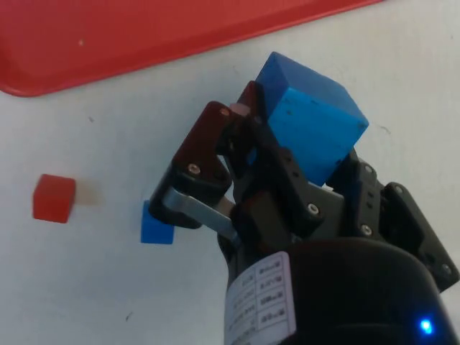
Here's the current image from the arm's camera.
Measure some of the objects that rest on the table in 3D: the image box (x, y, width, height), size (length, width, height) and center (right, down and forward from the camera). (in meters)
1. red cube: [33, 174, 43, 49]; [0.032, 0.031, 0.029]; [-0.152, 0.022, 0.387] m

